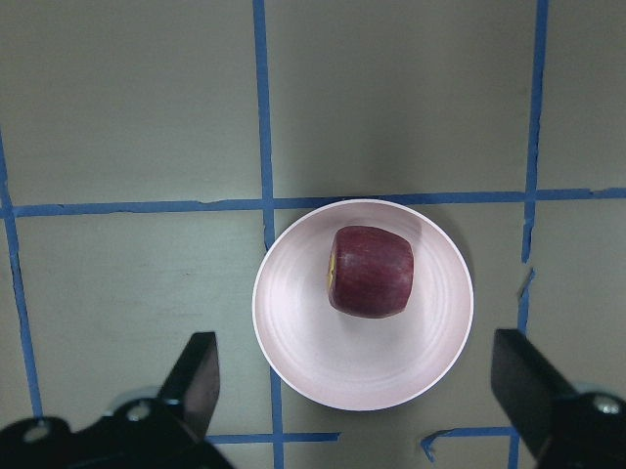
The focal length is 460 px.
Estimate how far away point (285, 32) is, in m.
0.392
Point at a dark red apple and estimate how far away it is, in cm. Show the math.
Location: (370, 266)
Opposite edges: (366, 317), (375, 228)
Size in the image = √((375 − 366)² + (317 − 228)²) = 89 px
Actual size ≈ 7.2 cm
Distance from the camera = focal length × actual size ÷ size in the image = 460 × 7.2 ÷ 89 = 37.2 cm
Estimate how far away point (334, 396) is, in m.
0.429
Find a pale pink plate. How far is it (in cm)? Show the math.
Location: (346, 362)
Opposite edges: (252, 304), (472, 304)
Size in the image = 472 − 252 = 220 px
Actual size ≈ 19.7 cm
Distance from the camera = focal length × actual size ÷ size in the image = 460 × 19.7 ÷ 220 = 41.2 cm
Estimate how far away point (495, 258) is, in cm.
43.0
